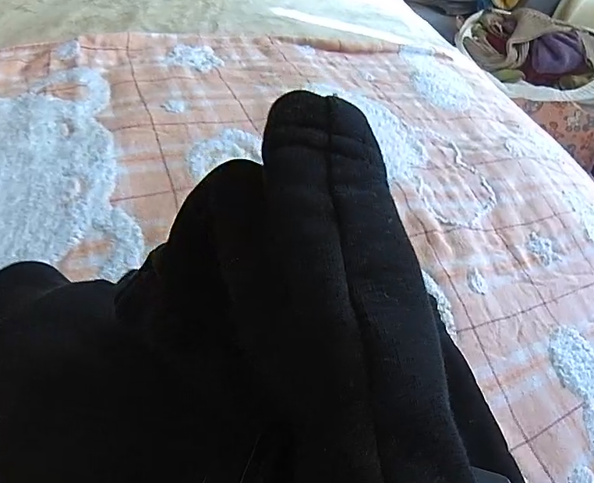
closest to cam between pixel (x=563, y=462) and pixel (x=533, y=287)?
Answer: pixel (x=563, y=462)
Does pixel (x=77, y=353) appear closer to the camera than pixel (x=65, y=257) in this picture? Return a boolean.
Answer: True
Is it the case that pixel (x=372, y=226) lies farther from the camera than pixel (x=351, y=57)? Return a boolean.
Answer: False
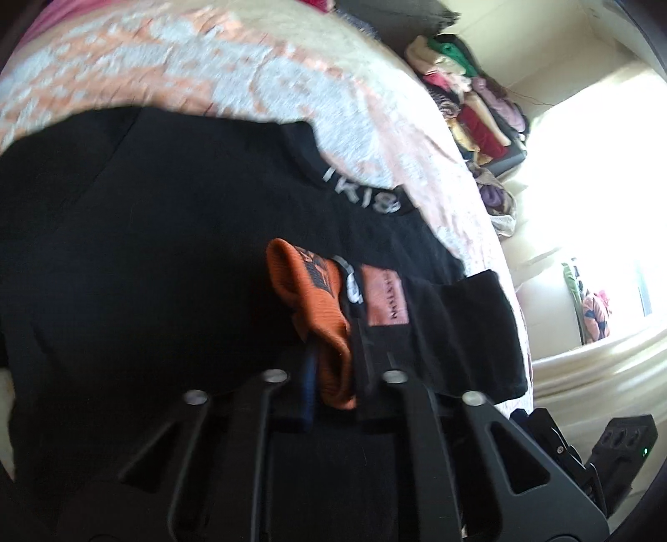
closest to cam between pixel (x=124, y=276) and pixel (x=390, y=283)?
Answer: pixel (x=124, y=276)
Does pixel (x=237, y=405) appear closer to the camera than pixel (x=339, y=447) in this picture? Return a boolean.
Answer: True
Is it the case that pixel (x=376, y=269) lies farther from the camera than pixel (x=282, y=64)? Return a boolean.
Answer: False
